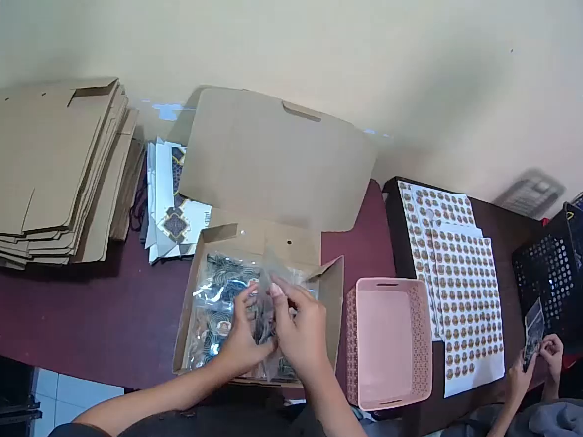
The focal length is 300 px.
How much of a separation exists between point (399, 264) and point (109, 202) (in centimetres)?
77.5

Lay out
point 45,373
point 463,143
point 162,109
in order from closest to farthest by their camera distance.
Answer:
point 162,109 < point 463,143 < point 45,373

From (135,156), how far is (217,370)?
23.85 inches

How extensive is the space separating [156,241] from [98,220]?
164 millimetres

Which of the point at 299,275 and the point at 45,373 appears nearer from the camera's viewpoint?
the point at 299,275

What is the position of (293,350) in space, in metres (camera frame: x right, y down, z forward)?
(0.007, 0.163, 0.353)

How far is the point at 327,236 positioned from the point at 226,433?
0.619 meters

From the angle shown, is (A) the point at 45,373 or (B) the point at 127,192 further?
(A) the point at 45,373

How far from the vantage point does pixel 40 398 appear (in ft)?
2.859

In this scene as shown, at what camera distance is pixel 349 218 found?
82.9 cm

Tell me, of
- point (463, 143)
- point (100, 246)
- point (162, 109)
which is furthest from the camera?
point (463, 143)

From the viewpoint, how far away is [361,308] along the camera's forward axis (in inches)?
26.68

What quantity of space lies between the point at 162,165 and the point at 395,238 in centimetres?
69.9

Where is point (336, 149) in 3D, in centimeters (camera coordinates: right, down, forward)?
(12.6, -18.4, 80.0)

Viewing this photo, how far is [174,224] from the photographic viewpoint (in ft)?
2.234

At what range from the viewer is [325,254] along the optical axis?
0.808 meters

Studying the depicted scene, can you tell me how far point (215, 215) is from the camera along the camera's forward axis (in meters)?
0.756

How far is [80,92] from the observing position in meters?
0.510

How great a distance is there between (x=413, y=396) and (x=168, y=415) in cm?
65.0

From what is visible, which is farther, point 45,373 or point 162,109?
point 45,373

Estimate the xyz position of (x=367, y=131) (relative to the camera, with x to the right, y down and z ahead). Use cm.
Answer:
(21.3, -23.4, 78.7)

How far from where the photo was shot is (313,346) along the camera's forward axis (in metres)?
0.357

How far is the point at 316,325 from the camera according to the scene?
1.195ft
